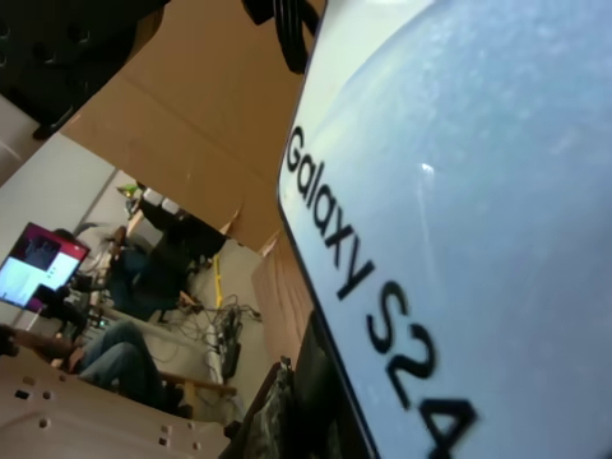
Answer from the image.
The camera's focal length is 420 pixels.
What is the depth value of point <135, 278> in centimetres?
341 centimetres, roughly.
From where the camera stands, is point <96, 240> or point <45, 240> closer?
Point <45, 240>.
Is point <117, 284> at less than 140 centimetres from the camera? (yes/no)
No.
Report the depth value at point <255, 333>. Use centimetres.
It's 261 centimetres away.
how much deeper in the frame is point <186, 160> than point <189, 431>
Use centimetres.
The gap is 45 centimetres.
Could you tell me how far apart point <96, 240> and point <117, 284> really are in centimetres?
Around 53 centimetres, point to point.
